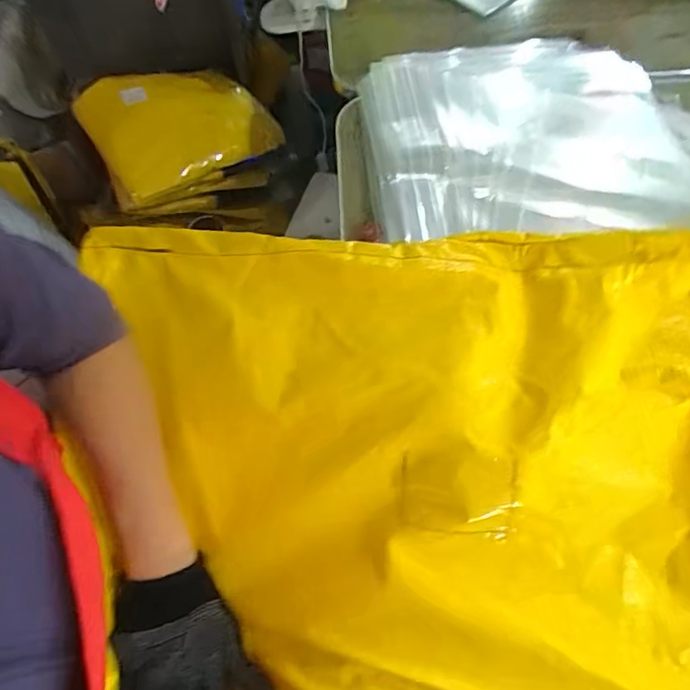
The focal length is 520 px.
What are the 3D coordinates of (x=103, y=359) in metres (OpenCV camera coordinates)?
(-0.197, 0.012, 0.423)

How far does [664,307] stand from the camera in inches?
17.31

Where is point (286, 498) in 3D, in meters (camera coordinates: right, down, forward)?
(-0.050, 0.132, 0.447)

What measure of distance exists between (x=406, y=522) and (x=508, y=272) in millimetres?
246

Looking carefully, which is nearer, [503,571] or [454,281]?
[503,571]

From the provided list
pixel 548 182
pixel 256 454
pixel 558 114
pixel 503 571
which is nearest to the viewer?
pixel 503 571

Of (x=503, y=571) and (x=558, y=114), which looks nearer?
(x=503, y=571)

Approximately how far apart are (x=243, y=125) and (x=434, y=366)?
59.8 centimetres

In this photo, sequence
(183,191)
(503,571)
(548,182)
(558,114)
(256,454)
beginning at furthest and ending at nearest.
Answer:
(183,191) > (558,114) > (548,182) > (256,454) > (503,571)

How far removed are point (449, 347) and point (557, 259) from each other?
0.470ft

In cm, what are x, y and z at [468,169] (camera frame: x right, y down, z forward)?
(14.4, -20.4, 60.6)

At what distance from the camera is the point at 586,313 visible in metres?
0.447

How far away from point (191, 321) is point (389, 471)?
233 mm

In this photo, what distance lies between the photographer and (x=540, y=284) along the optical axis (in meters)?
0.473

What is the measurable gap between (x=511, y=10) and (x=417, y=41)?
14.1 centimetres

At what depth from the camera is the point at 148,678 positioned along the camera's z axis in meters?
0.397

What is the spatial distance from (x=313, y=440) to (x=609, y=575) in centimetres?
24.6

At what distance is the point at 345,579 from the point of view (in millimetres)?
412

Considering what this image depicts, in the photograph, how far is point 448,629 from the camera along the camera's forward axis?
1.244ft

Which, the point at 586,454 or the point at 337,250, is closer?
the point at 586,454

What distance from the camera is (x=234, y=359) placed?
1.570 ft

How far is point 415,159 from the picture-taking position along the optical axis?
0.615 meters

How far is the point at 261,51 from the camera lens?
928 millimetres
